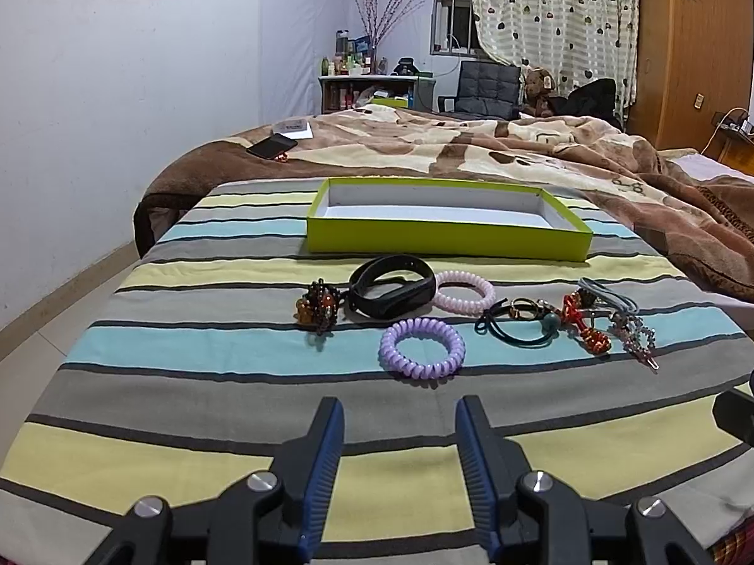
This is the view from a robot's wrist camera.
Prompt: right or left: where does the black phone have to go to get to the lime-green box at [439, 208]?
Response: Right

Prompt: If a person carried the black phone to the purple coil, would they be moving it farther from the camera or closer to the camera?
Response: Closer

Prompt: To end up at the black phone, should the purple coil be nudged left or right?
Response: Left

Prompt: From this view, does the purple coil appear narrower than 12 cm?
Response: Yep

Prompt: Considering only the image's vertical axis, to reach the purple coil, which way does the black phone need to move?
Response: Down

Prompt: With respect to the picture, does the lime-green box at [439, 208] head down or up to reach the purple coil?
Response: Down

